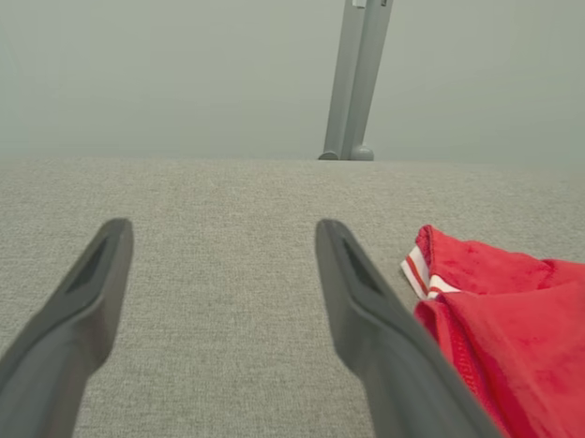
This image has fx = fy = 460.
Operator: Give the depth of the surface at (89, 76) relative to the camera. Give it in cm.
Robot: around 65.7 centimeters
Operator: Tell me the distance from the viewpoint to the surface at (11, 214). Give it in cm.
Robot: around 32.4 centimeters
Operator: What is the Euclidean distance between the surface at (582, 66) and the surface at (89, 76)? Give it in cm.
Robot: around 77.0 centimeters
Operator: Tell me how far into the scene the surface at (580, 202) sits, measured from the camera. Give it in cm.
Robot: around 43.5 centimeters
